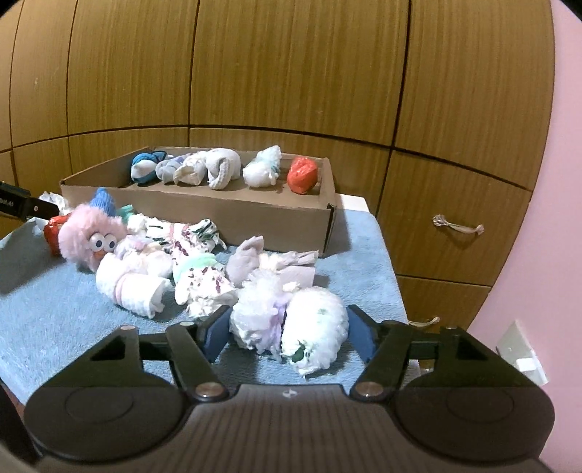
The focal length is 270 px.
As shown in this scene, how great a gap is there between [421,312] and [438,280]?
0.089 m

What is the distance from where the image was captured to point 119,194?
0.228 m

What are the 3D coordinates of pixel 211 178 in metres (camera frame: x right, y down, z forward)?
(-0.108, -0.090, 0.353)

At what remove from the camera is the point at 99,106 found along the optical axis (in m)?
0.391

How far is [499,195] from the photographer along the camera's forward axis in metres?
0.392

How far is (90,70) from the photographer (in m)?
0.348

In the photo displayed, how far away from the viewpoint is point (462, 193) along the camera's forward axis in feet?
1.330

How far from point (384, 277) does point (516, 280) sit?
435 mm

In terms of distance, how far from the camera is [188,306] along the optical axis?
0.519 feet

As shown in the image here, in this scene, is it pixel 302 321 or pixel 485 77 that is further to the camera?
pixel 485 77

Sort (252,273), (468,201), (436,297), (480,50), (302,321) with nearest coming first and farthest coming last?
(302,321)
(252,273)
(480,50)
(468,201)
(436,297)

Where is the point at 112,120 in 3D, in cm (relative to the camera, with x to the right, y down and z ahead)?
(-34.5, -24.1, 40.7)

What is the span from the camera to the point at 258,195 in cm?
35.6

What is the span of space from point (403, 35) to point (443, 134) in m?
0.172

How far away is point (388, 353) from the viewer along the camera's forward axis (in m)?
0.073

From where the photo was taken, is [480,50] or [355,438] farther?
[480,50]

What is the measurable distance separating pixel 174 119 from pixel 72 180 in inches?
8.53

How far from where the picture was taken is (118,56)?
338 mm

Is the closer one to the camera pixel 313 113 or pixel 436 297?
pixel 313 113

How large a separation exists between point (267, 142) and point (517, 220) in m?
0.511

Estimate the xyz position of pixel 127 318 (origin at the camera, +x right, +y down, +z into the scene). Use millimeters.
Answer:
(-108, 49, 153)

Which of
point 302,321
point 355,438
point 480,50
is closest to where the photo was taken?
point 355,438

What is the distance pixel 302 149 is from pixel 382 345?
37.8 centimetres
